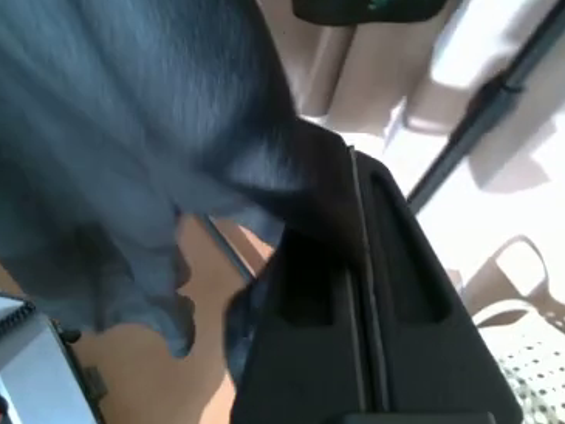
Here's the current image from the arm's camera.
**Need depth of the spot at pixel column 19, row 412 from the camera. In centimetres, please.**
76.8cm

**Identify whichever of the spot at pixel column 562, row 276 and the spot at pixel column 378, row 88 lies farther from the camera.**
the spot at pixel column 378, row 88

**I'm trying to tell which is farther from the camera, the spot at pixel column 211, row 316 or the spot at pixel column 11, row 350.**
the spot at pixel column 211, row 316

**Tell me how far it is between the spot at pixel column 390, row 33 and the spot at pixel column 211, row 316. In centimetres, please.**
68.4cm

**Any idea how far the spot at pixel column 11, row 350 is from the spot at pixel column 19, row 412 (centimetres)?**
9.3cm

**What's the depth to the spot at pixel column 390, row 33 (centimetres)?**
80.0cm

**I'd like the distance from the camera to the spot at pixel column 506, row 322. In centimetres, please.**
82.9cm

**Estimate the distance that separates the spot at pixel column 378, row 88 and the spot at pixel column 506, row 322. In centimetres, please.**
48.2cm

